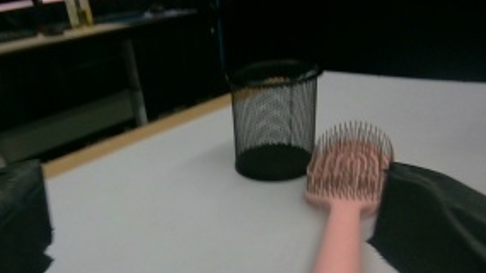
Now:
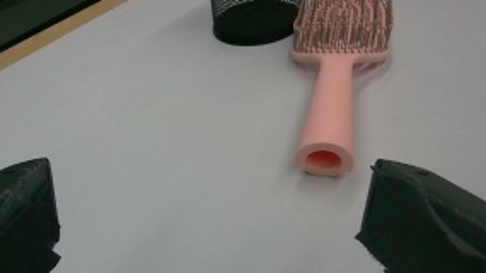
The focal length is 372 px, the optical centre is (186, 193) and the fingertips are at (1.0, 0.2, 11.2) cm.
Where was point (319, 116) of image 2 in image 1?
[329, 257]
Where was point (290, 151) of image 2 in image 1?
out of view
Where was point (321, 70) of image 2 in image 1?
[331, 213]
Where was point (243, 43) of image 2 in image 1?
[260, 179]
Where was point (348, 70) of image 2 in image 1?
[356, 215]
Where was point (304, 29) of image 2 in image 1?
[316, 174]
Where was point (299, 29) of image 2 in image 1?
[311, 173]
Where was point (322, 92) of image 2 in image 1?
[332, 234]
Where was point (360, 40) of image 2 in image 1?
[367, 187]
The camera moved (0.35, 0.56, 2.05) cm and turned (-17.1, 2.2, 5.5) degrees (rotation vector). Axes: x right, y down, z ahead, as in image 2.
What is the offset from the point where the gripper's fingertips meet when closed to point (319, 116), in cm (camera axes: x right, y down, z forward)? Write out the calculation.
Same point in image 1: (329, 257)
Lens distortion: small
Without the rotation = (329, 257) rotated by (17.1, -2.2, -5.5) degrees = (313, 132)
Shift in y = 132 - 116 = 16 px
Pixels from centre = 132 - 193 = -61 px
Depth = (focal length * move down - pixels from centre * move ahead) / shift = (372 * 0.56 - (-61) * 2.05) / 16 = (208.32 - (-125.05)) / 16 = 333.37 / 16 = 20.8 cm
Right of the camera = (x - centre x) * depth / focal length = (319 - 186) * 20.8 / 372 = 7.4 cm
Down from the camera = (y - centre y) * depth / focal length = (116 - 193) * 20.8 / 372 = -4.3 cm
Offset = (right, down, depth) - fingertips = (7.4, -4.3, 20.8) - (1.0, 0.2, 11.2) = (6.4, -4.5, 9.6) cm
Between the fingers? no
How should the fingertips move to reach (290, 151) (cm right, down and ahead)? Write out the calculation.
Same point in image 1: out of view, so can't triangulate
Depth ~ 23.4 cm
Right of the camera = (x - centre x) * depth / focal length = (290 - 186) * 23.4 / 372 = 6.5 cm
Down from the camera = (y - centre y) * depth / focal length = (151 - 193) * 23.4 / 372 = -2.6 cm
Offset = (right, down, depth) - fingertips = (6.5, -2.6, 23.4) - (1.0, 0.2, 11.2) = (5.5, -2.8, 12.2) cm
Between the fingers? no
